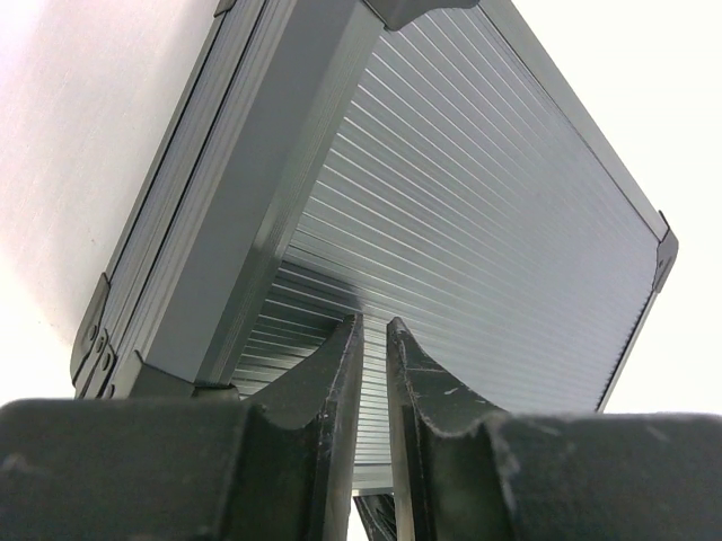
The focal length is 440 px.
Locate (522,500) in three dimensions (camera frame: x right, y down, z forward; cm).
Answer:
(1.1, 1.6, 3.0)

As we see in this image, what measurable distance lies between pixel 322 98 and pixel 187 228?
0.160ft

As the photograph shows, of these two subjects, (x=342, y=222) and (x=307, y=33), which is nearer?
(x=307, y=33)

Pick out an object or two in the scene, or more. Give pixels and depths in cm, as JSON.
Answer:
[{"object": "ribbed lid", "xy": [485, 203], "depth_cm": 18.1}]

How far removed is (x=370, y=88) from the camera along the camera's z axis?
126mm

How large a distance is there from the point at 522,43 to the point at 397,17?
0.064 metres

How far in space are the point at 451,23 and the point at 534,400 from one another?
0.713 ft

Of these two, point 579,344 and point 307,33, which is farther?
point 579,344

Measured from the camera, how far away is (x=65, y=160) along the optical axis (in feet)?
0.544

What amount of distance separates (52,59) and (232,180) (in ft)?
0.340

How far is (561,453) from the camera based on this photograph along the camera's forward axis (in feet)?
0.103

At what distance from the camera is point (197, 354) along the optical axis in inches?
4.67

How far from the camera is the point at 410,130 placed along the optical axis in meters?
0.142

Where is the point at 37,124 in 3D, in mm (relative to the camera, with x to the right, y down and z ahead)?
(-119, -53, 158)

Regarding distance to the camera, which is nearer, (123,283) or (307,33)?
(307,33)

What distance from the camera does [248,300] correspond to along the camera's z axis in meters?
0.123

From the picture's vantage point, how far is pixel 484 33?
14.5 cm

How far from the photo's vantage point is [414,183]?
15.4 centimetres
